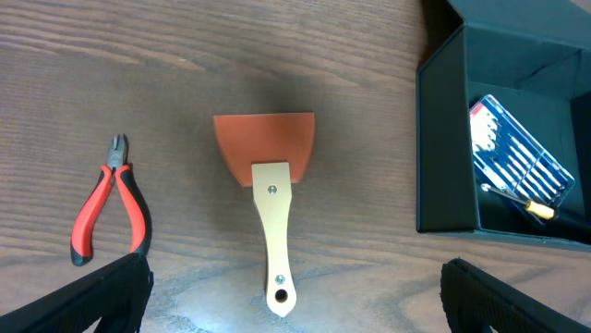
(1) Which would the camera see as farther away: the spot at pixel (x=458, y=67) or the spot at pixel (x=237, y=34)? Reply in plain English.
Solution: I'd go with the spot at pixel (x=237, y=34).
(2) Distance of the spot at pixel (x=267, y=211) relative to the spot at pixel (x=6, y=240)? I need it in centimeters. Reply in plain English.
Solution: Close to 21 cm.
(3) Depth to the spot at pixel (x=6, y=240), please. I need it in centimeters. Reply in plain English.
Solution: About 24 cm from the camera.
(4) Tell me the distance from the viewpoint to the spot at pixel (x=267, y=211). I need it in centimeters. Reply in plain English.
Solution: About 26 cm from the camera.
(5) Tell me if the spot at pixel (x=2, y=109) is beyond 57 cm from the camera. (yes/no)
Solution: no
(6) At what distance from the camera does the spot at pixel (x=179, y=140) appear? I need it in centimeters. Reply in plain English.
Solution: Roughly 28 cm from the viewpoint.
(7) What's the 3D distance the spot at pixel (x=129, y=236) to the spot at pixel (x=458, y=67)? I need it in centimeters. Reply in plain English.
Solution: Estimated: 32 cm.
